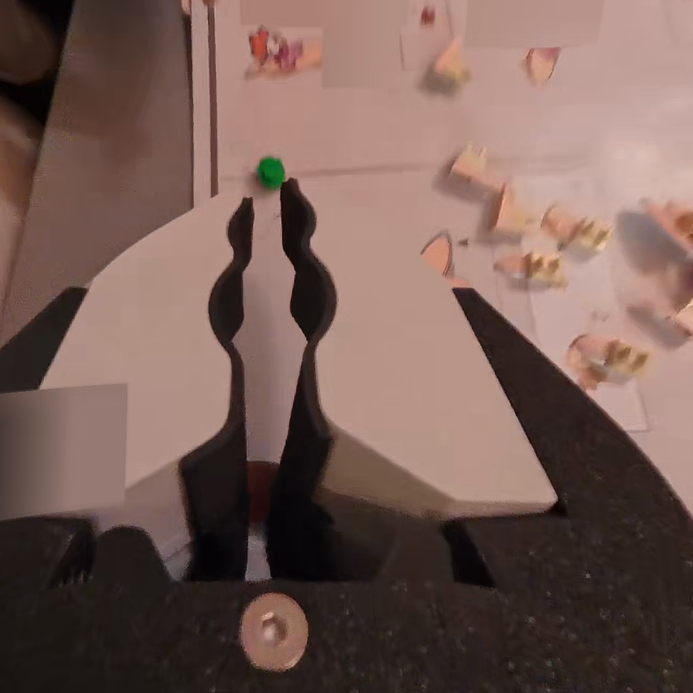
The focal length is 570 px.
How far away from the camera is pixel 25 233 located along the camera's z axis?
0.17m

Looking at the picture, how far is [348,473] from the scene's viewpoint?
7.3 cm

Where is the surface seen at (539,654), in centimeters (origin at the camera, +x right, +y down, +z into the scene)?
(1.5, 2.5, 5.6)

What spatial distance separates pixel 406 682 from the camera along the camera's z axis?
5.3cm

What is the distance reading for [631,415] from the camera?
168mm

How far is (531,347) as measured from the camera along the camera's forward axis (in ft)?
0.29

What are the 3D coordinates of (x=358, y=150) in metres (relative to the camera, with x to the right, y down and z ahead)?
(0.003, -0.062, 0.171)

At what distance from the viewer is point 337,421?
0.248 ft

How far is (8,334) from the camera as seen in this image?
0.16m

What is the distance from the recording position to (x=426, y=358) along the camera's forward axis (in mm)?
85

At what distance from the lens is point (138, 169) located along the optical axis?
0.552ft
